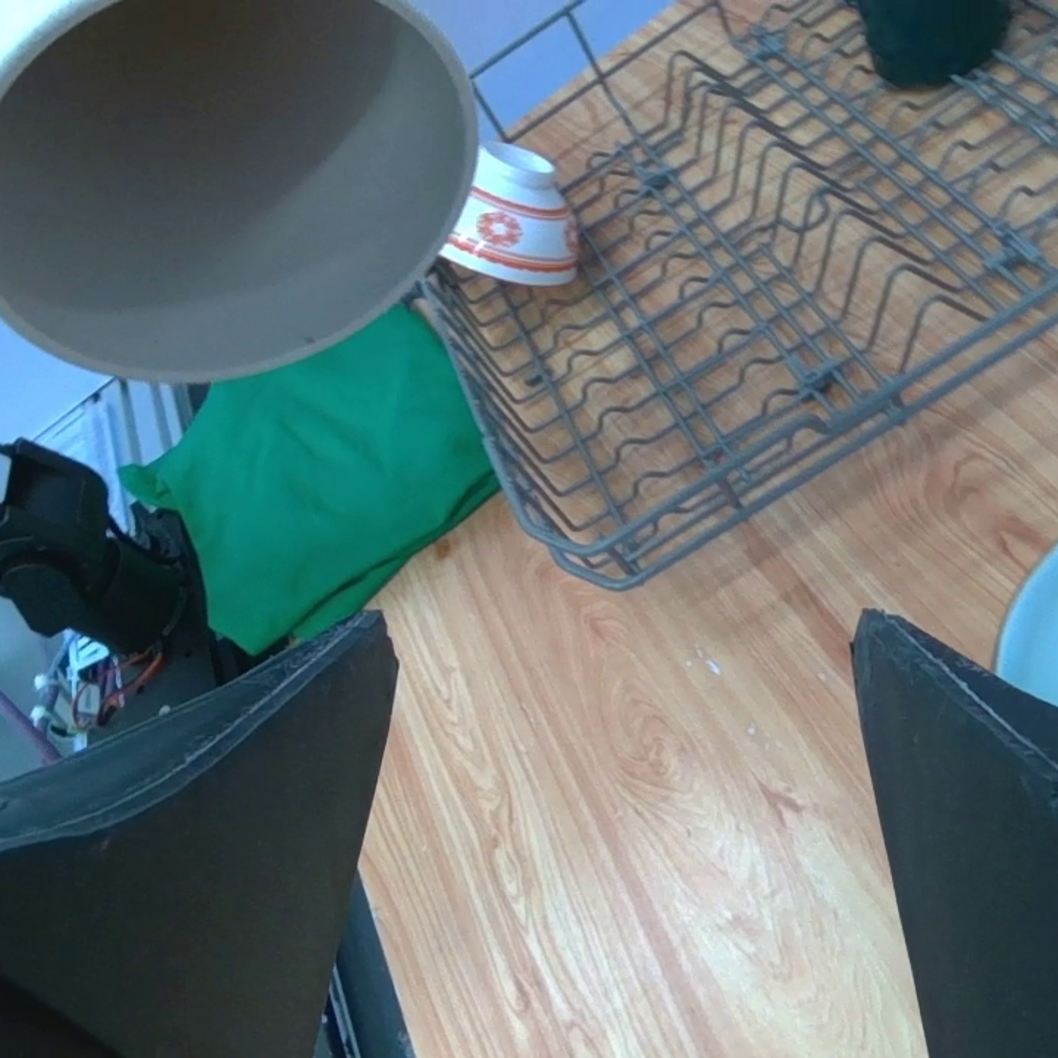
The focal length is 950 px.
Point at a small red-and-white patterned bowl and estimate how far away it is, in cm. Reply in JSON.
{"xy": [509, 215], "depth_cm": 57.6}
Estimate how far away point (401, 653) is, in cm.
55.0
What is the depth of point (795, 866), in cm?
40.1
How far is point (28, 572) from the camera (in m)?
0.53
